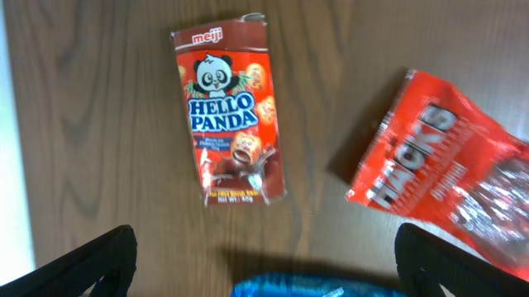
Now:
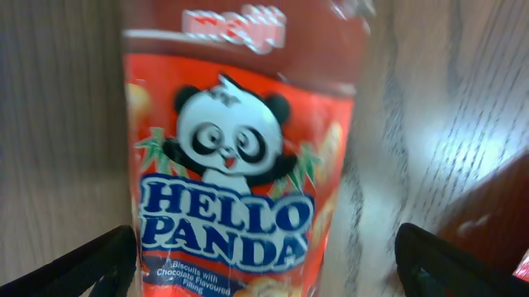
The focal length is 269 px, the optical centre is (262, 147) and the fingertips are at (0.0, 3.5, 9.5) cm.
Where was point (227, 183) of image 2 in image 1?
[217, 94]
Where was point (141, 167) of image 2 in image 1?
[187, 96]
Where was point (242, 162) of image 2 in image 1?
[220, 84]
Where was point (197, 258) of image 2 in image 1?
[214, 133]
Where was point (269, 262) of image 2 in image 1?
[239, 124]
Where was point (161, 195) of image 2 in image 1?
[196, 107]
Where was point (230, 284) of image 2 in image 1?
[228, 140]
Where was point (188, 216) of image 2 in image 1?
[207, 115]
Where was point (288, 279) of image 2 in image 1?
[250, 132]
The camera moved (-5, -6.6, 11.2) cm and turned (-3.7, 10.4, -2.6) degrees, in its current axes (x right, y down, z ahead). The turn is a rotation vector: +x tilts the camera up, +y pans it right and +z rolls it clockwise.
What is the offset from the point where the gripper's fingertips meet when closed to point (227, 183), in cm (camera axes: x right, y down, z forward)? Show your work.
Same point in image 1: (217, 94)
Lens distortion: small
With the camera's turn undone = (217, 94) rotated by (3.7, -10.4, 2.6) degrees = (167, 69)
Disparity in y = 69 - 183 = -114 px
Pixels from centre = 69 - 147 = -78 px
Depth = (focal length × move down - pixels from centre × move ahead) / disparity = (269 × (-6.6) - (-78) × 11.2) / (-114) = (-1775.4 - (-873.6)) / (-114) = -901.8 / (-114) = 7.9 cm
Right of the camera = (x - centre x) × depth / focal length = (227 - 262) × 7.9 / 269 = -1.0 cm
Down from the camera = (y - centre y) × depth / focal length = (183 - 147) × 7.9 / 269 = 1.1 cm
From the fingertips = (right, down, depth) - fingertips = (-1.0, 1.1, 7.9) - (0.0, 3.5, 9.5) = (-1.0, -2.4, -1.6) cm
Between the fingers? no
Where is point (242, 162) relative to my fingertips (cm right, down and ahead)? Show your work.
Same point in image 1: (220, 84)
Lens distortion: small
With the camera's turn undone = (220, 84) rotated by (3.7, -10.4, 2.6) degrees = (170, 59)
Disparity in y = 59 - 162 = -103 px
Pixels from centre = 59 - 147 = -88 px
Depth = (focal length × move down - pixels from centre × move ahead) / disparity = (269 × (-6.6) - (-88) × 11.2) / (-103) = (-1775.4 - (-985.6)) / (-103) = -789.8 / (-103) = 7.7 cm
Right of the camera = (x - centre x) × depth / focal length = (242 - 262) × 7.7 / 269 = -0.6 cm
Down from the camera = (y - centre y) × depth / focal length = (162 - 147) × 7.7 / 269 = 0.4 cm
From the fingertips = (right, down, depth) - fingertips = (-0.6, 0.4, 7.7) - (0.0, 3.5, 9.5) = (-0.6, -3.1, -1.8) cm
Between the fingers? no
